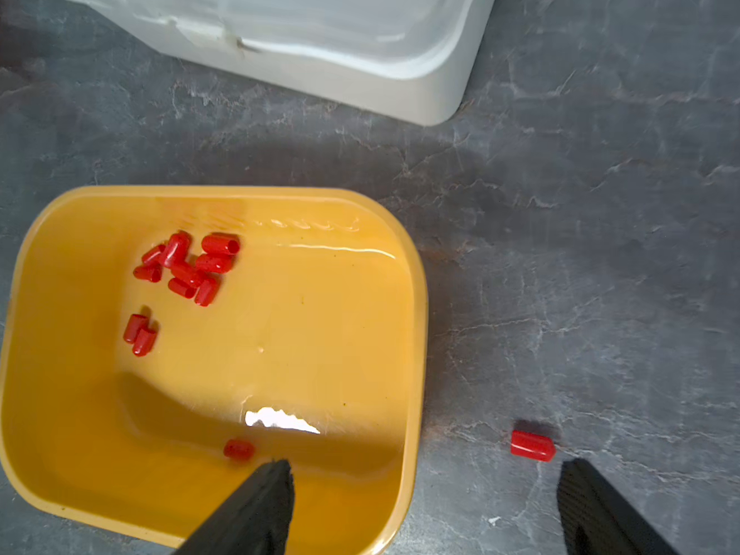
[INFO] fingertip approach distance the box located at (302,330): 5.5 in
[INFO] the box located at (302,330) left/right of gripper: left
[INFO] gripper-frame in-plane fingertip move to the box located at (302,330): 3.2 in to the left / 1.9 in down
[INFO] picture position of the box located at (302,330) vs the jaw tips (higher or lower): higher
